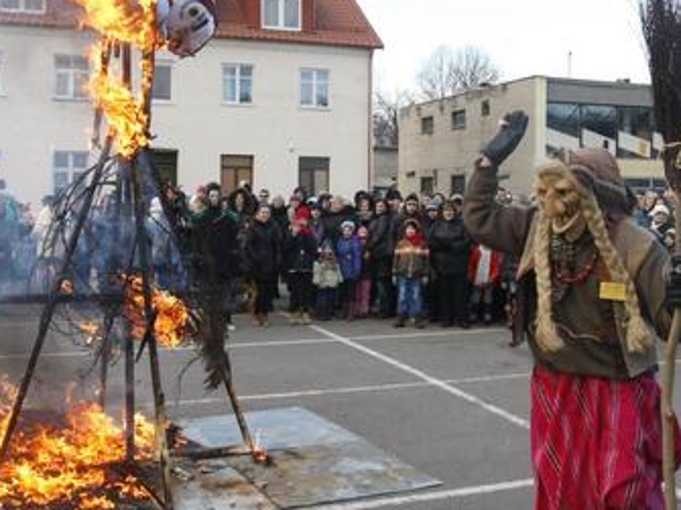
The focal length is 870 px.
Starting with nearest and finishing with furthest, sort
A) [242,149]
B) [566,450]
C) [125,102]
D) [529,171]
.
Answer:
[566,450], [125,102], [242,149], [529,171]

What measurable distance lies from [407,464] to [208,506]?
1472 millimetres

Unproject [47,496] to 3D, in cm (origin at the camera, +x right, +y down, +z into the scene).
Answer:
(-167, 137, 501)

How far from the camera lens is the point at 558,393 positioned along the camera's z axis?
147 inches

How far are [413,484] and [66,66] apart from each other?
413cm

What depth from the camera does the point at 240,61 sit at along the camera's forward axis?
2774 cm

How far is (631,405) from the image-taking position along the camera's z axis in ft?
11.8

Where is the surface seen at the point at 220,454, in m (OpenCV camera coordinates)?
(-0.80, 1.33, 5.87)

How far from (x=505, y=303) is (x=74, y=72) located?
830 centimetres

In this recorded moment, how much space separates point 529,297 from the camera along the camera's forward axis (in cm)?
400

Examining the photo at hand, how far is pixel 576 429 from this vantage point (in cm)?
367

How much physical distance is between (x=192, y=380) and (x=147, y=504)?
3525 mm

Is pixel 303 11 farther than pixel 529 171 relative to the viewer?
No

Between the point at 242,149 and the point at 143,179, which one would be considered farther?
the point at 242,149

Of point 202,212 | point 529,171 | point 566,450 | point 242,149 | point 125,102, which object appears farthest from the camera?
point 529,171

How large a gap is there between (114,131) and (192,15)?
0.88m

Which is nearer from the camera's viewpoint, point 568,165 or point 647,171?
point 568,165

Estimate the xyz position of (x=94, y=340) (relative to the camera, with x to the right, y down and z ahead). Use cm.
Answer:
(-165, 57, 586)

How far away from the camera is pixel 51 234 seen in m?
5.61

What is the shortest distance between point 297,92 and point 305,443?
23247 mm

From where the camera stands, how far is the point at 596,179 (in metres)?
3.72

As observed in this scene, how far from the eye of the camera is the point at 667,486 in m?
3.60

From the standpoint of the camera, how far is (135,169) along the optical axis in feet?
17.3
